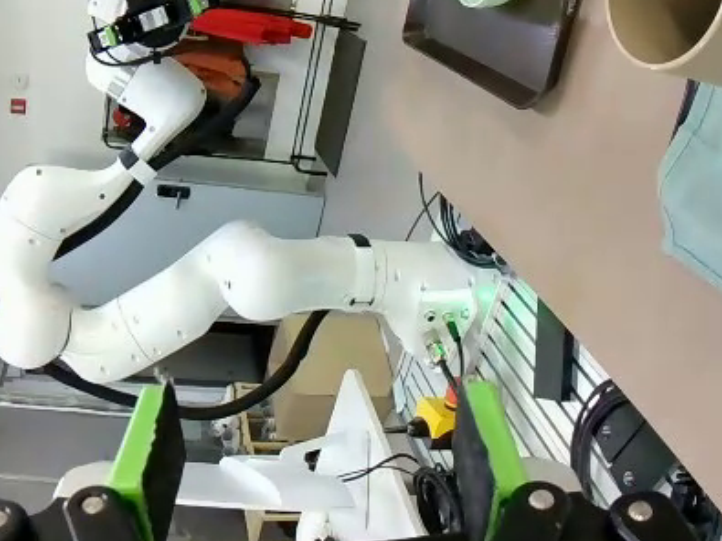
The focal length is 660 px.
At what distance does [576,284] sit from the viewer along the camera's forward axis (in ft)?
1.869

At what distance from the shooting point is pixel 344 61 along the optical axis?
4354 mm

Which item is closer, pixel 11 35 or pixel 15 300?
pixel 15 300

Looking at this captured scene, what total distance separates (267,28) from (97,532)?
4.706m

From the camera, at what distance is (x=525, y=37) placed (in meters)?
0.651

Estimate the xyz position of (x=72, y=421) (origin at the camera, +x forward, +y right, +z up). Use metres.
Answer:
(3.567, -1.671, -0.906)

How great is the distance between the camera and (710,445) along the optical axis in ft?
1.331

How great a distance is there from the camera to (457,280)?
0.985m

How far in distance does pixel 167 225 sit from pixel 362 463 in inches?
142.41

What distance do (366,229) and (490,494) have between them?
3645mm

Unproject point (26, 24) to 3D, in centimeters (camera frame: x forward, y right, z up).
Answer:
(400.7, -232.9, 170.9)

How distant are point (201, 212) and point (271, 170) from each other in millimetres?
664

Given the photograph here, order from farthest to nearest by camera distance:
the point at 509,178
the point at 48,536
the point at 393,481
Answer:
1. the point at 393,481
2. the point at 509,178
3. the point at 48,536

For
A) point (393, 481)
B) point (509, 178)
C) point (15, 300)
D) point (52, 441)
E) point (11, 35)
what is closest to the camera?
point (509, 178)

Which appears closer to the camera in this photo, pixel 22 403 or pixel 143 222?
pixel 22 403

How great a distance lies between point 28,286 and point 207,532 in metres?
2.729

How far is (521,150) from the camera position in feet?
2.180

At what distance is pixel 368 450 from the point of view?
3.921 ft

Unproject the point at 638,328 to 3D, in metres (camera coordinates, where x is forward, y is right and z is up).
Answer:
(0.490, 0.218, -0.047)

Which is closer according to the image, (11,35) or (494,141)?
(494,141)

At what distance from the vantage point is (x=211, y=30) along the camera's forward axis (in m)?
4.328

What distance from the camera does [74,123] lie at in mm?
4399

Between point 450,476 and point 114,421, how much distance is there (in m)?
3.178
